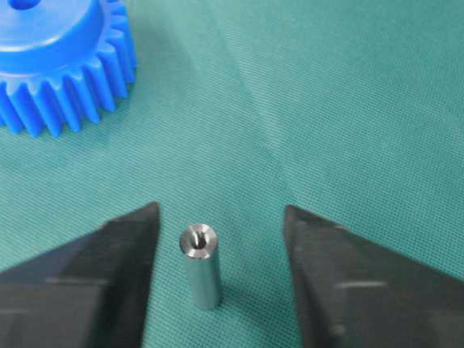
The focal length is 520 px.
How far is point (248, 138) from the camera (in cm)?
23.3
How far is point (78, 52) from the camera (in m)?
0.216
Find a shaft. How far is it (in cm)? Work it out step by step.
Location: (202, 266)
Edges: (186, 267), (219, 265)
Apparent span = sqrt((219 - 186)^2 + (267 - 265)^2) = 33 px
True span: about 1.0 cm
Distance = focal length * true span / apparent span = 520 * 1.0 / 33 = 15.8 cm
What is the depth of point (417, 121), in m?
0.235
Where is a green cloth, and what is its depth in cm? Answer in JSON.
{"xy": [355, 104], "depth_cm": 24.1}
